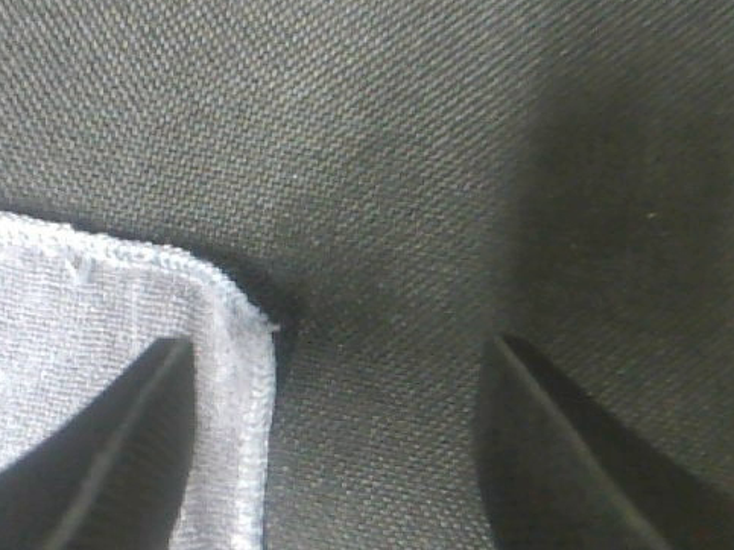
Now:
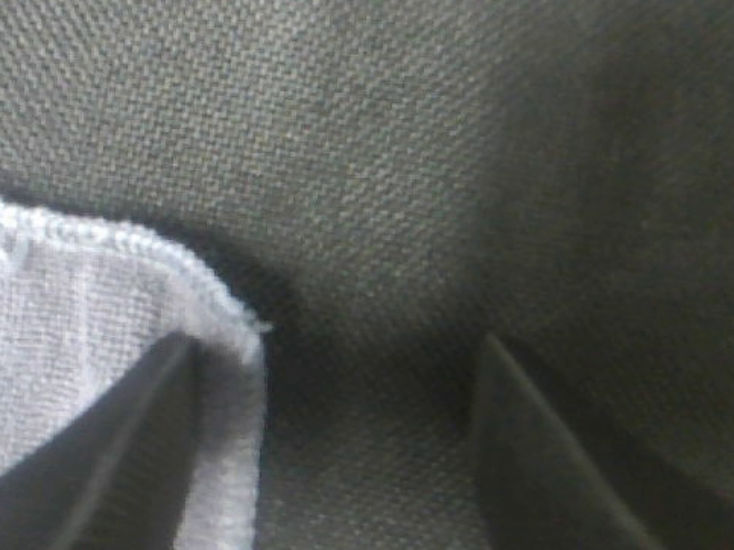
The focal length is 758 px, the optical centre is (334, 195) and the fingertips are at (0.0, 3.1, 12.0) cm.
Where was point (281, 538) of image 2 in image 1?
[288, 498]
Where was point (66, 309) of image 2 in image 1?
[119, 313]
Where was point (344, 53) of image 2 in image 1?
[338, 113]
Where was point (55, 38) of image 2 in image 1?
[114, 102]
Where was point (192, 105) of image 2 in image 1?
[219, 153]
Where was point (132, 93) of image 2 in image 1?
[173, 144]
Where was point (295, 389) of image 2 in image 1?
[300, 375]
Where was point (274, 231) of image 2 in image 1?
[283, 252]
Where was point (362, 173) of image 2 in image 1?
[352, 206]
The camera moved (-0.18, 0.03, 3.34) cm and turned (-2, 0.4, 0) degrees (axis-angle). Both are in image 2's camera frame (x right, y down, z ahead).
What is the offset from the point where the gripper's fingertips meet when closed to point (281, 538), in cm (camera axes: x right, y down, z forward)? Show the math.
In image 1: (288, 498)
Lens distortion: small
Corrected for the turn = (288, 498) rotated by (2, -0.4, 0) degrees = (283, 468)
Disparity in y = 468 − 538 = -70 px
Pixels from centre = 468 − 195 = 273 px
Depth = (focal length × move down − pixels from centre × move ahead) / disparity = (758 × 0.03 − 273 × 3.34) / (-70) = (22.74 − 911.82) / (-70) = -889.08 / (-70) = 12.7 cm
Right of the camera = (x − centre x) × depth / focal length = (281 − 334) × 12.7 / 758 = -0.9 cm
Down from the camera = (y − centre y) × depth / focal length = (538 − 195) × 12.7 / 758 = 5.7 cm
From the fingertips = (right, down, depth) − fingertips = (-0.9, 5.7, 12.7) − (0.0, 3.1, 12.0) = (-0.9, 2.6, 0.7) cm
Between the fingers? no
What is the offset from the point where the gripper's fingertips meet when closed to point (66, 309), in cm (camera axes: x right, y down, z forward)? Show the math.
In image 1: (119, 313)
Lens distortion: small
Corrected for the turn = (119, 313) rotated by (2, -0.4, 0) degrees = (114, 286)
Disparity in x = 114 − 66 = 48 px
Pixels from centre = 114 − 334 = -220 px
Depth = (focal length × move right − pixels from centre × move ahead) / disparity = (758 × (-0.18) − (-220) × 3.34) / 48 = (-136.44 − (-734.8)) / 48 = 598.36 / 48 = 12.5 cm
Right of the camera = (x − centre x) × depth / focal length = (66 − 334) × 12.5 / 758 = -4.4 cm
Down from the camera = (y − centre y) × depth / focal length = (309 − 195) × 12.5 / 758 = 1.9 cm
From the fingertips = (right, down, depth) − fingertips = (-4.4, 1.9, 12.5) − (0.0, 3.1, 12.0) = (-4.4, -1.2, 0.5) cm
Between the fingers? maybe
